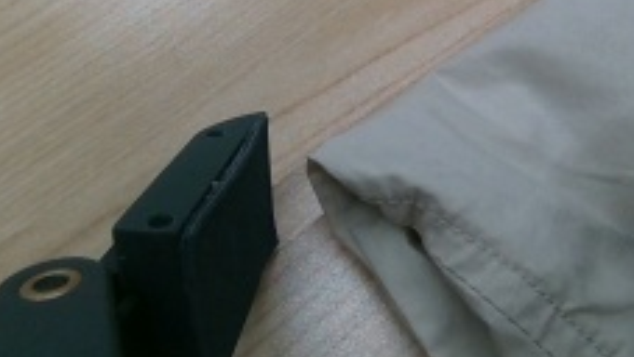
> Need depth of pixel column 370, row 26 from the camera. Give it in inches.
5.0 inches, roughly.
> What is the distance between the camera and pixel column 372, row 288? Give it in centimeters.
9.8 centimeters.
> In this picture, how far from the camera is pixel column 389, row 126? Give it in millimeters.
Maybe 97 millimeters.
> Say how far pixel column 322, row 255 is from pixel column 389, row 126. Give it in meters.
It comes to 0.023 meters.
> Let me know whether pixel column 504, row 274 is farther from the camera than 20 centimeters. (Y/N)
N.
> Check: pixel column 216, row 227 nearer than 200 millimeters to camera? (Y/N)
Y.
